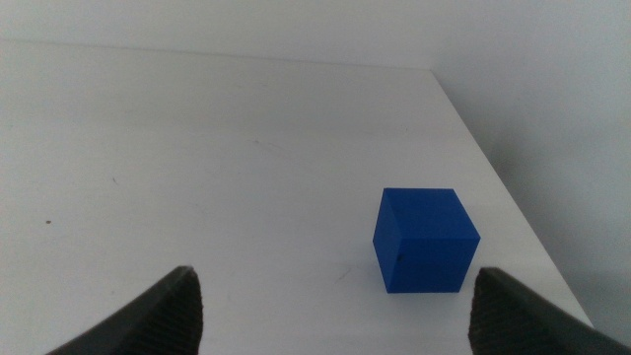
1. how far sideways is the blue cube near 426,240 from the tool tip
Right 60 mm.
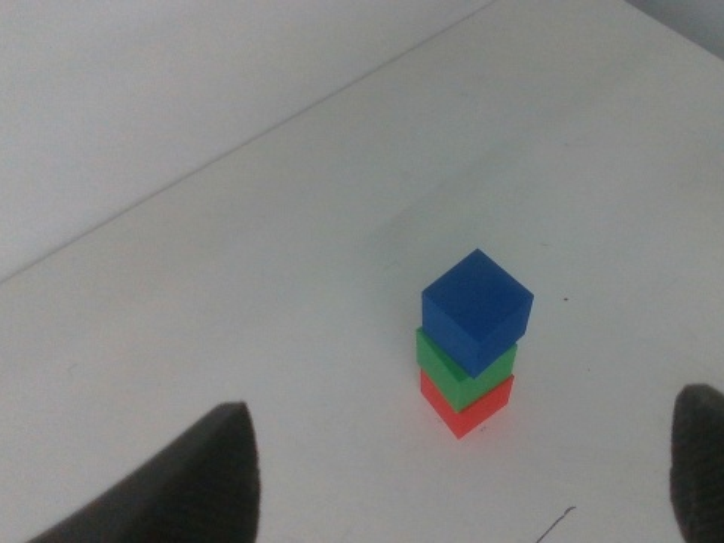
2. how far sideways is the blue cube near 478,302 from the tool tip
Right 16 mm.
